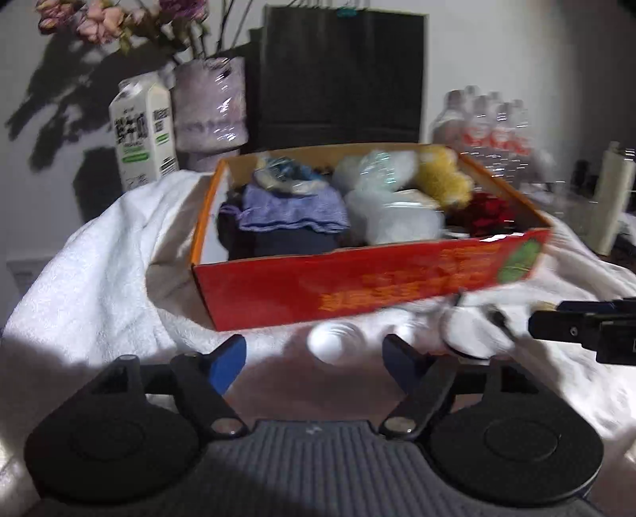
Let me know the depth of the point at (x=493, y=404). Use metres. 0.060 m.
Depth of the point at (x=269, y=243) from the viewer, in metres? 0.232 m.
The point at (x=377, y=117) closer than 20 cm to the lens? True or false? False.
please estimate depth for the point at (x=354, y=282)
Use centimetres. 21.2 cm.
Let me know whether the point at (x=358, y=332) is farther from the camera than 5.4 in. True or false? True.
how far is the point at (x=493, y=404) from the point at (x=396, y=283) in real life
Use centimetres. 16.4 cm.
